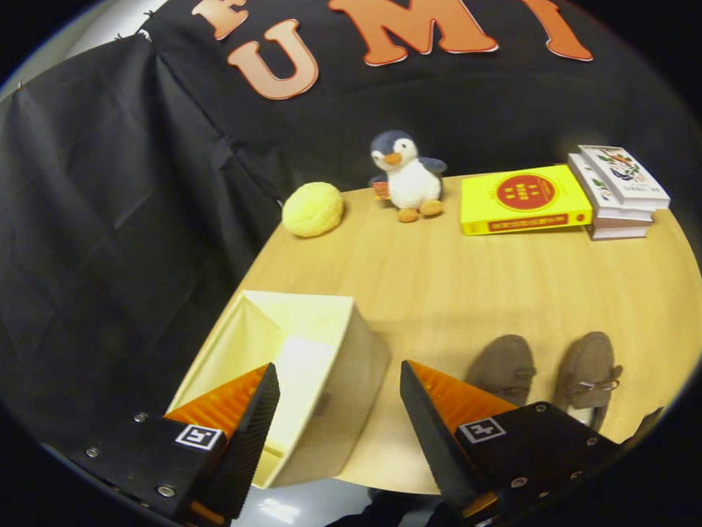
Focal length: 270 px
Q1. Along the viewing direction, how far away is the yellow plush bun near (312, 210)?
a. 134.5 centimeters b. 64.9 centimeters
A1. b. 64.9 centimeters

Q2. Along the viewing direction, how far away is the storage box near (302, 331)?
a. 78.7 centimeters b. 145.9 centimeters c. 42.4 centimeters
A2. c. 42.4 centimeters

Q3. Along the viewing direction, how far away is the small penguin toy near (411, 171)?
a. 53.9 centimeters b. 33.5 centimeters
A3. a. 53.9 centimeters

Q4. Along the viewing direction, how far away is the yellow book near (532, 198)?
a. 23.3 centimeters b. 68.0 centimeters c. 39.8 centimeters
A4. c. 39.8 centimeters

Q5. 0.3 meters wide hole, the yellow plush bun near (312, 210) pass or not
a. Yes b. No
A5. a. Yes

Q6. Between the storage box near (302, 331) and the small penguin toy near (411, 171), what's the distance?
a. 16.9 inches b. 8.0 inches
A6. a. 16.9 inches

